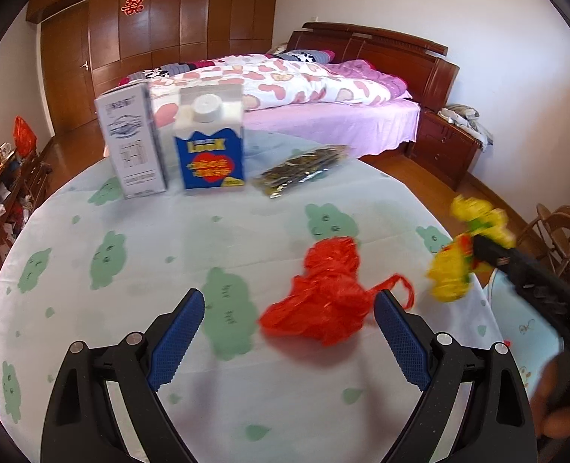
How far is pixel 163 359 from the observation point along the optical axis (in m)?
0.065

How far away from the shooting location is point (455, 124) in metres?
1.247

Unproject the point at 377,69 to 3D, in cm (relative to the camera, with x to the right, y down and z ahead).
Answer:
(82.8, -145.5, 157.7)

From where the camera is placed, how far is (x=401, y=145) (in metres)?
1.596

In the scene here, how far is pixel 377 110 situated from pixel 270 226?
1.290m

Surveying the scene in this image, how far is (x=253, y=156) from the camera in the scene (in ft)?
0.961

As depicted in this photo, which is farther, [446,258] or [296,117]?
[296,117]

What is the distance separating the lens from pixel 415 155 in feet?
5.347

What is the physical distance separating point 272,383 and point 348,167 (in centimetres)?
24.9

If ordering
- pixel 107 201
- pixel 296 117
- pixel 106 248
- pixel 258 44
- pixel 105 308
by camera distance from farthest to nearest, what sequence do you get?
pixel 258 44 > pixel 296 117 > pixel 107 201 > pixel 106 248 > pixel 105 308

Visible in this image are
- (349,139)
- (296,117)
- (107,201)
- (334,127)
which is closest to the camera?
(107,201)

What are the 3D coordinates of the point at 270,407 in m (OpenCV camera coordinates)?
(-0.009, 0.107, 0.110)

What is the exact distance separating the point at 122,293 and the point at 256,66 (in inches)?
56.58

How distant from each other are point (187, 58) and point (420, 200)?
3176mm

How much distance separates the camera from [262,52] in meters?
2.804

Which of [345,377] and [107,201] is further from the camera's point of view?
[107,201]

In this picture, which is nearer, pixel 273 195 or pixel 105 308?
pixel 105 308

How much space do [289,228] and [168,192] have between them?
0.145m

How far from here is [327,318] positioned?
0.116 m

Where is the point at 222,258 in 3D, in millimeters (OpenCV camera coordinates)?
(-51, 22, 185)

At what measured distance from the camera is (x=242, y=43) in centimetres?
250.9

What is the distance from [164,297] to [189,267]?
1.31 inches

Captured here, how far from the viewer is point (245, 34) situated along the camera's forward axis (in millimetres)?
2424
